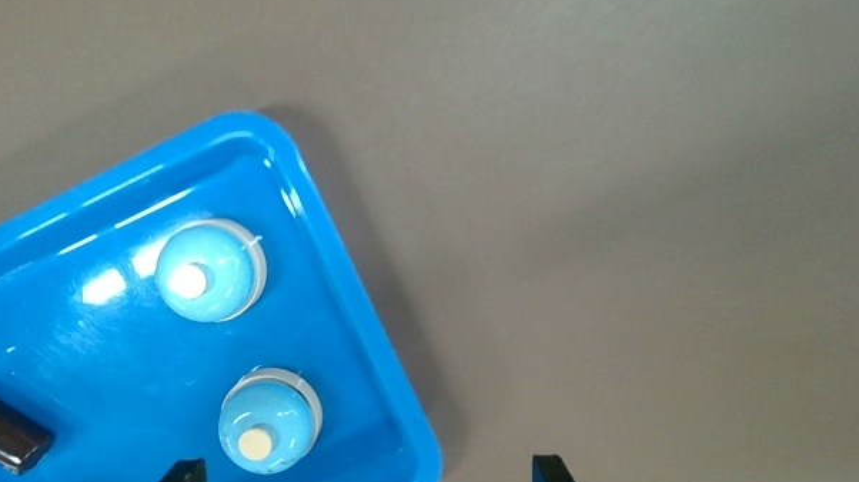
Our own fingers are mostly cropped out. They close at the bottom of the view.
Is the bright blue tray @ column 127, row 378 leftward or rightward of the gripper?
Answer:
left
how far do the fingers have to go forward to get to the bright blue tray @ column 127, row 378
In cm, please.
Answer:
20.5
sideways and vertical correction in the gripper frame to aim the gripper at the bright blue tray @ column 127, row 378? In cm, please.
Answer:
left 17.5 / down 4.0
